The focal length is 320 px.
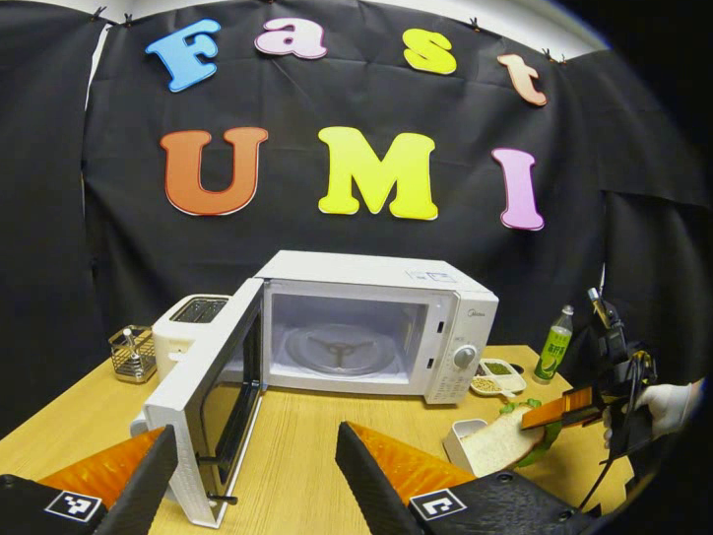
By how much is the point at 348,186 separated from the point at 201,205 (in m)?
0.406

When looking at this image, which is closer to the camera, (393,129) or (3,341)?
(3,341)

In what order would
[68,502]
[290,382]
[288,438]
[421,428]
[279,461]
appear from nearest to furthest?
1. [68,502]
2. [279,461]
3. [288,438]
4. [421,428]
5. [290,382]

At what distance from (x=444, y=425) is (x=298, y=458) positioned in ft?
0.876

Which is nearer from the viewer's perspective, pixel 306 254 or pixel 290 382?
pixel 290 382

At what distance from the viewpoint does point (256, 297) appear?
421 mm

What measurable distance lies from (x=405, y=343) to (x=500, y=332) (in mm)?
522

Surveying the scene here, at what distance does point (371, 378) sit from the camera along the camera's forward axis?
0.551m

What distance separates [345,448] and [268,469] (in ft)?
1.038

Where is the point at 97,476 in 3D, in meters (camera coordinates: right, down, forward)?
(-0.083, 0.083, 0.057)

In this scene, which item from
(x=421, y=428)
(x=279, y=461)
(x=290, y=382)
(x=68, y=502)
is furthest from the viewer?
(x=290, y=382)

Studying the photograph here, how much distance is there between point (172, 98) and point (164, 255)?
1.809ft

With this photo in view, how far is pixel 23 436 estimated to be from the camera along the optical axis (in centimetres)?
20.1

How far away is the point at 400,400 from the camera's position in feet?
1.808

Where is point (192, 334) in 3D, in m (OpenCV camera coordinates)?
(-0.245, 0.115, 0.419)

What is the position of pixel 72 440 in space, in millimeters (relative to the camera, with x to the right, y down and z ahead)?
(-404, 297, 253)

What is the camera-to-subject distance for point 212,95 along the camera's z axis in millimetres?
720

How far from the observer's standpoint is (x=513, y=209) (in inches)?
35.75

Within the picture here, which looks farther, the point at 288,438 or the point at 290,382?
the point at 290,382

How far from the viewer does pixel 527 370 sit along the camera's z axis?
69.7cm

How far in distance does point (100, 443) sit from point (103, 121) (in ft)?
3.170

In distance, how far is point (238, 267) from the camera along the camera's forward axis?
0.814 m

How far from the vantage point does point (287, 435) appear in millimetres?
414
